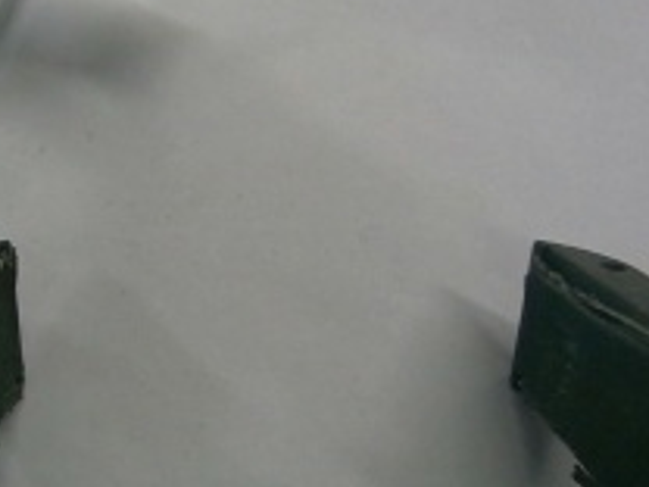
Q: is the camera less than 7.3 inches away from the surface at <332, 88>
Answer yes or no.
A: yes
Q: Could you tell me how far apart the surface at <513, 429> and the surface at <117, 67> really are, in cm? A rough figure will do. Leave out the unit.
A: 10
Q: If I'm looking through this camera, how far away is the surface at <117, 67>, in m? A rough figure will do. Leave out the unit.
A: 0.13
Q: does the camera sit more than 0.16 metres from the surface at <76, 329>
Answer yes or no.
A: no
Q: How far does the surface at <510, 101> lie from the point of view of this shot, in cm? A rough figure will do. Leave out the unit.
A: 14
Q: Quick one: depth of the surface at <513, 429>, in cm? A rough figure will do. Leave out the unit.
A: 10
